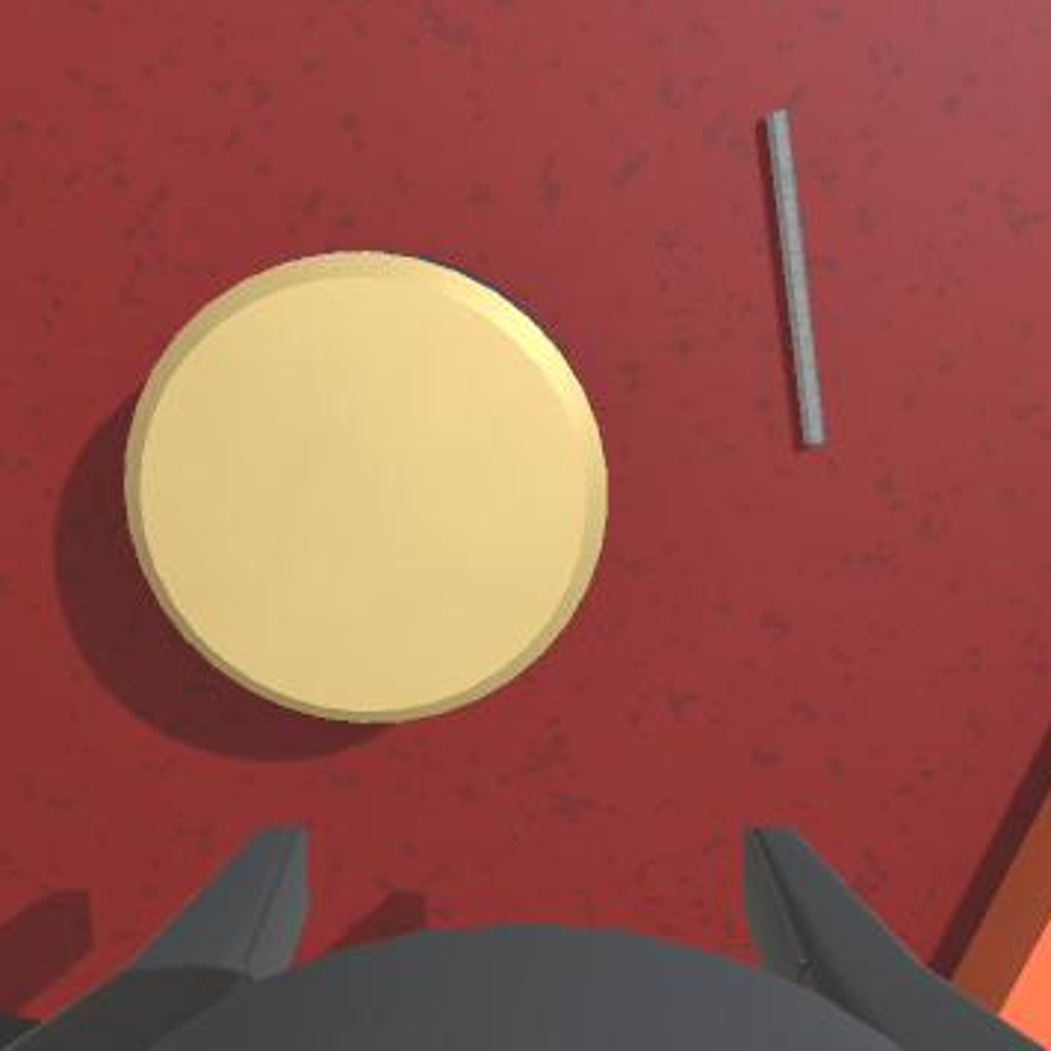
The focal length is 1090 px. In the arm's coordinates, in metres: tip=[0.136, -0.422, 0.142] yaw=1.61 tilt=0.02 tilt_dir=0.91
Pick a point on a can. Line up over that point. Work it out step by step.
Can: at (367, 485)
Spot straight below the gripper: (518, 675)
Offset right in the image ≈ -0.026 m
Offset up in the image ≈ 0.049 m
Image right, in the arm's axes = (cos(yaw), sin(yaw)) = (cos(1.61), sin(1.61)) = (-0.039, 0.999)
Image up, in the arm's axes = (-sin(yaw), cos(yaw)) = (-0.999, -0.039)
Move = offset right × image right + offset up × image up = -0.026 × (-0.039, 0.999) + 0.049 × (-0.999, -0.039) = (-0.048, -0.028) m
New position = tip + move = (0.136, -0.422) + (-0.048, -0.028) = (0.088, -0.450) m
Length of the move = √((-0.048)² + (-0.028)²) = 0.056 m
Lined up before the move (within 0.02 m)? 0.056 ≥ 0.02, so no
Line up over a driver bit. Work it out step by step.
Driver bit: at (795, 276)
Spot straight below the gripper: (518, 675)
Offset right in the image ≈ 0.053 m
Offset up in the image ≈ 0.083 m
Image right, in the arm's axes = (cos(yaw), sin(yaw)) = (cos(1.61), sin(1.61)) = (-0.039, 0.999)
Image up, in the arm's axes = (-sin(yaw), cos(yaw)) = (-0.999, -0.039)
Move = offset right × image right + offset up × image up = 0.053 × (-0.039, 0.999) + 0.083 × (-0.999, -0.039) = (-0.085, 0.050) m
New position = tip + move = (0.136, -0.422) + (-0.085, 0.050) = (0.051, -0.372) m
Length of the move = √((-0.085)² + 0.050²) = 0.099 m
Lined up before the move (within 0.02 m)? 0.099 ≥ 0.02, so no
